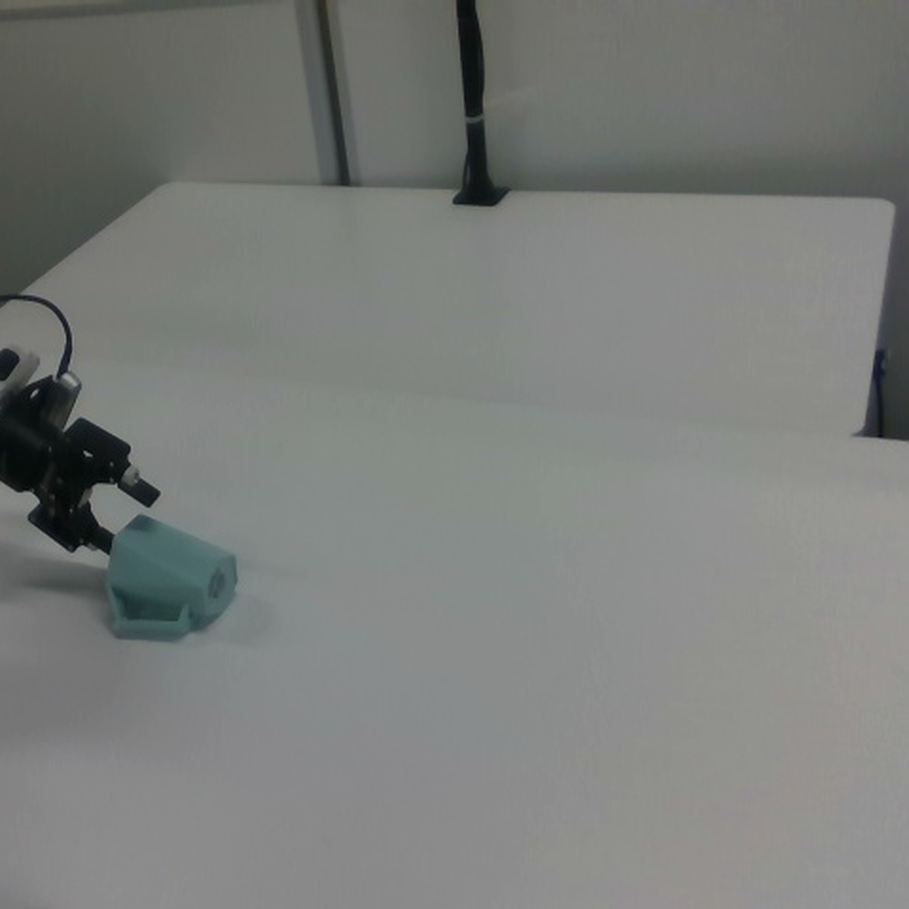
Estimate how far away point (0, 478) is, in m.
1.098
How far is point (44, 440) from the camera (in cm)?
108.9
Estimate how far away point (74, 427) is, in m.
1.073
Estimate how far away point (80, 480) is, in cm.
108.6
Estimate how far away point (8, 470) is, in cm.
108.7
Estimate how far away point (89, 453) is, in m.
1.067
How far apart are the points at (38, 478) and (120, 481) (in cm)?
9.2
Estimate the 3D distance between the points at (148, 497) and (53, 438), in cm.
10.8
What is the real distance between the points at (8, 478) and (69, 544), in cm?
10.1
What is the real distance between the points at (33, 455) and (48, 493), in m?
0.046
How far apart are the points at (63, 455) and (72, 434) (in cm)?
3.1
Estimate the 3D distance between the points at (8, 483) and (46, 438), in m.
0.058
